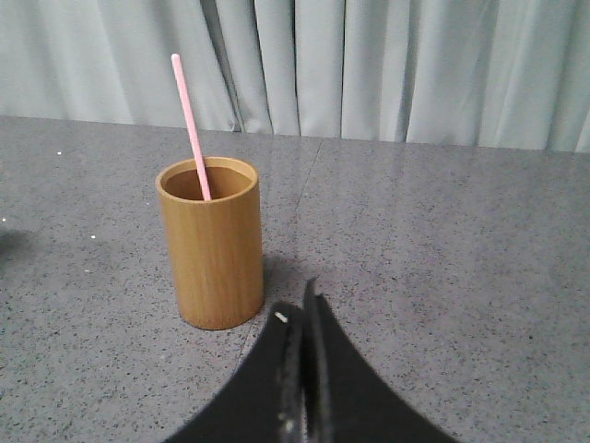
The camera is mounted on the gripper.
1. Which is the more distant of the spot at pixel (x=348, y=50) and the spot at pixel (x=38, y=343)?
the spot at pixel (x=348, y=50)
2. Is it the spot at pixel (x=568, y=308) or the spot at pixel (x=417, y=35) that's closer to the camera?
the spot at pixel (x=568, y=308)
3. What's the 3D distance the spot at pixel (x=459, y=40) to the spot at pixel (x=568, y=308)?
42.1 cm
